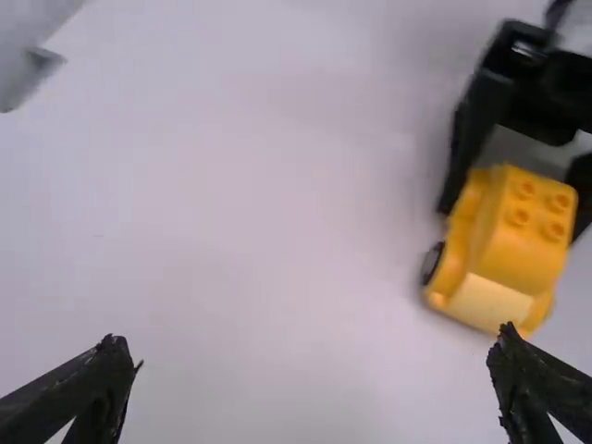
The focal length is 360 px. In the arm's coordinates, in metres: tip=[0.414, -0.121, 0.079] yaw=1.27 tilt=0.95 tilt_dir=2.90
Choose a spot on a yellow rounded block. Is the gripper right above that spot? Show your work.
Yellow rounded block: pixel (511, 221)
Where the gripper would land: (321, 387)
Error right in the picture ≈ 0.095 m
Error up in the picture ≈ 0.070 m
Picture right, in the arm's axes = (cos(yaw), sin(yaw)) = (cos(1.27), sin(1.27)) = (0.296, 0.955)
Picture up, in the arm's axes = (-sin(yaw), cos(yaw)) = (-0.955, 0.296)
Move = error right × picture right + error up × picture up = 0.095 × (0.296, 0.955) + 0.070 × (-0.955, 0.296) = (-0.039, 0.111) m
Target = tip + move = (0.414, -0.121) + (-0.039, 0.111) = (0.375, -0.010) m
Distance to move = √((-0.039)² + 0.111²) = 0.118 m
Lined up (within 0.02 m)? 0.118 ≥ 0.02, so no
